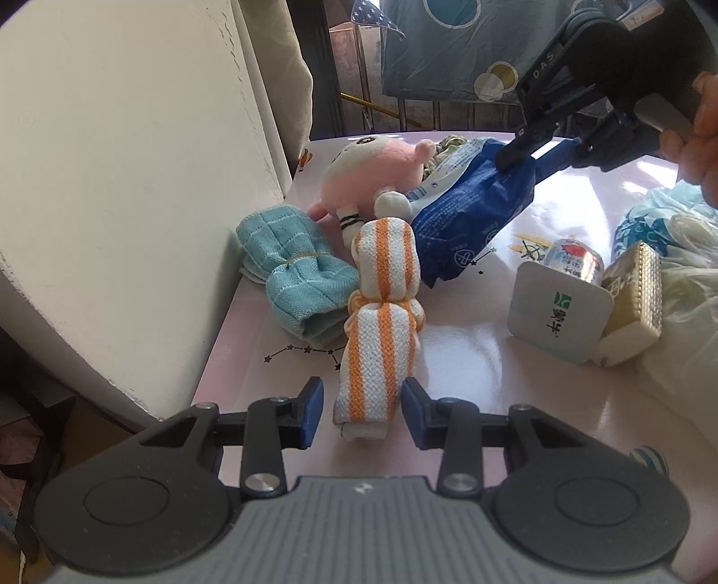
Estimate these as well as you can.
Which is the more faraway one, the white box @ x=557, y=310 or the blue-and-white soft packet @ x=467, y=216?
=> The blue-and-white soft packet.
Depth to the small can @ x=572, y=261, please. A rough figure will do.
=> 0.18 metres.
Can you tell how much farther the camera is from the teal rolled towel @ x=296, y=274 than from the pink table @ x=471, y=360? A rough figure will do.
=> 0.03 metres.
How far from the camera would you say the orange-and-white striped rolled towel @ x=382, y=319 is? A rough figure will do.
=> 0.16 metres.
Depth of the pink plush toy @ x=373, y=173 from the viewer? A rough figure will do.
=> 0.26 metres.
What's the distance from my viewpoint to the surface at x=389, y=32? A rough figure will do.
=> 0.94 metres.
how far apart the gold-edged box @ x=637, y=292 and the small can @ x=572, y=261
A rough figure will do.
=> 0.05 metres.
